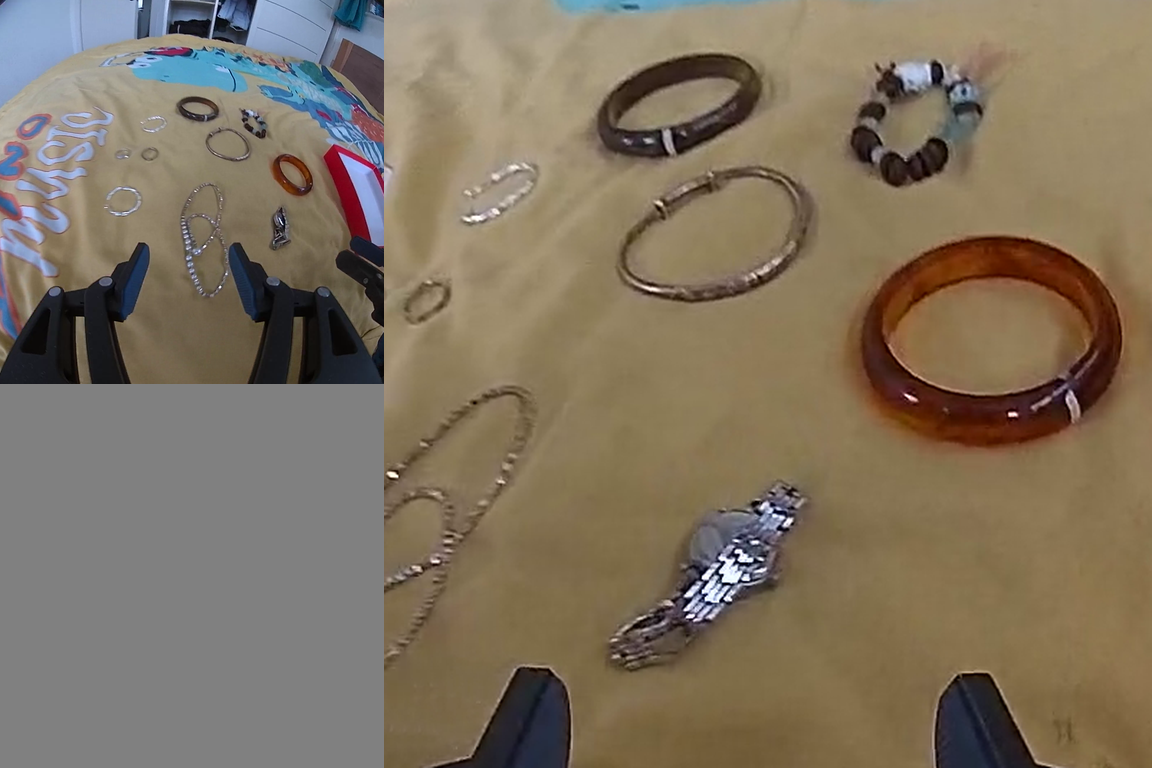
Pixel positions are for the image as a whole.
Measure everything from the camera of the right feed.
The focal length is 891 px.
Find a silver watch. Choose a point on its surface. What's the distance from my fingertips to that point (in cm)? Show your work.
Where the fingertips would meet: at (760, 711), depth ≈ 12.9 cm
Silver watch: at (712, 578), depth ≈ 21.2 cm
Ahead = object depth - fingertip depth = 21.2 - 12.9 = 8.3 cm
Right of the fingertips ≈ -1.1 cm
Down from the fingertips ≈ -1.0 cm
Straight-line distance = sqrt(ahead^2 + right^2 + down^2) = sqrt(8.3^2 + (-1.1)^2 + (-1.0)^2) = 8.4 cm
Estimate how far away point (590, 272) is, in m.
0.309
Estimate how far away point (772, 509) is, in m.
0.221
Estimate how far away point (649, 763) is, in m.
0.184
